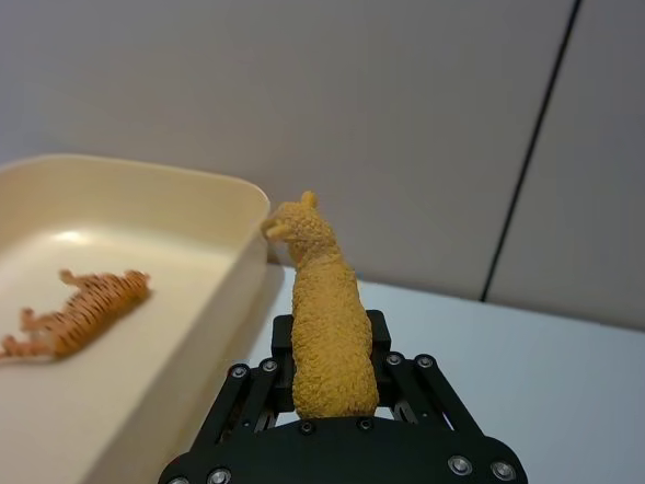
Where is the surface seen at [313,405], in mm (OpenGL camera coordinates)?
(-3, -52, -138)

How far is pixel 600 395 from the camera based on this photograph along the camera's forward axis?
1.000 feet

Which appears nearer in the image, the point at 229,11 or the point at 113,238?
the point at 229,11

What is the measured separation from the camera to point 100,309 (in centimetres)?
31.8

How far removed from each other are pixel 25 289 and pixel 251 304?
0.623 feet

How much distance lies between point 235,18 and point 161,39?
6.3 centimetres

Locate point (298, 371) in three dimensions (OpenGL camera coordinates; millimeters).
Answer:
(-8, -44, -146)

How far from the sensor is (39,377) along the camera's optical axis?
0.956ft

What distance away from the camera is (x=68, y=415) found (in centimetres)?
27.2

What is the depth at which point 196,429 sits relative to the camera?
278 millimetres

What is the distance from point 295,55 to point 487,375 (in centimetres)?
26.7

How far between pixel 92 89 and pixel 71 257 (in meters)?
0.150

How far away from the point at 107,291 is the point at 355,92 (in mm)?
236

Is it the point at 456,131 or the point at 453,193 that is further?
the point at 453,193

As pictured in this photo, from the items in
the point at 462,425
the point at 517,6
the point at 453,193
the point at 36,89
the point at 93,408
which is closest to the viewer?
the point at 462,425

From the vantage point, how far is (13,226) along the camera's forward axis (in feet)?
1.225

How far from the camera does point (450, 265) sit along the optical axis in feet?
1.198

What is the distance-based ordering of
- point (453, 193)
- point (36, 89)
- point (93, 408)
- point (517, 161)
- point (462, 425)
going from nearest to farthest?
point (462, 425) → point (93, 408) → point (517, 161) → point (453, 193) → point (36, 89)

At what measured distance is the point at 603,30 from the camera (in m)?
0.251

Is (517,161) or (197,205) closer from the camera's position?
(517,161)

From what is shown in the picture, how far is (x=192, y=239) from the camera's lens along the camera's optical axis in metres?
0.396

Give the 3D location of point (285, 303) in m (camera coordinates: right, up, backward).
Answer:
(-0.031, -0.051, -0.359)

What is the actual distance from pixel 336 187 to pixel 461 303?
0.144m
